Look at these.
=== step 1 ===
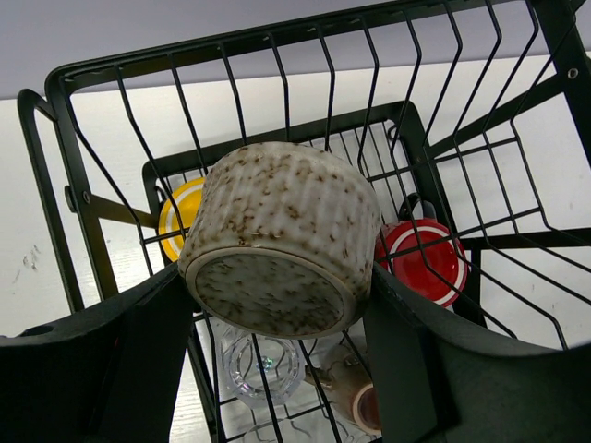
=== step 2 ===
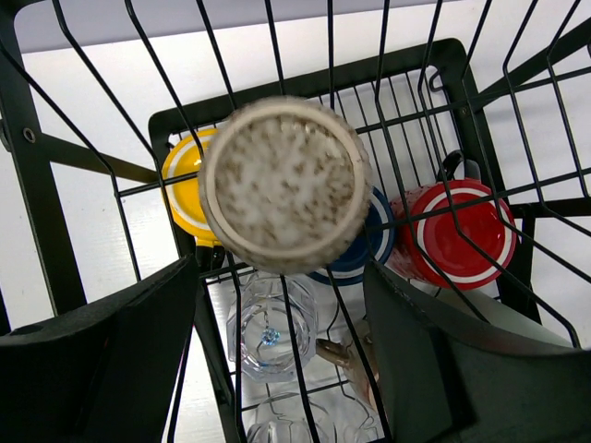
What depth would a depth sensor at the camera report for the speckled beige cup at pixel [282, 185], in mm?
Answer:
~141 mm
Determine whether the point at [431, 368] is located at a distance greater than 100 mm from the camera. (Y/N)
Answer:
N
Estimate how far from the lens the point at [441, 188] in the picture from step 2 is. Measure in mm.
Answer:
~266 mm
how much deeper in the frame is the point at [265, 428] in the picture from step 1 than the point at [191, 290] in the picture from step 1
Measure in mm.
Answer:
~260 mm
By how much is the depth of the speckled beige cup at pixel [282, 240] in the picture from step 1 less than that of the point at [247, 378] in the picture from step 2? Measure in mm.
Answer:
266 mm
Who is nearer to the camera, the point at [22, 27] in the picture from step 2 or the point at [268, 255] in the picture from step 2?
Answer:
the point at [268, 255] in the picture from step 2
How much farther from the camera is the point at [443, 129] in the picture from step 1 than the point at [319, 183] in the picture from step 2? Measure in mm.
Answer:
310 mm
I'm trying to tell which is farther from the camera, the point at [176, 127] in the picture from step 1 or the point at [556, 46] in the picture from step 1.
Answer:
the point at [176, 127] in the picture from step 1
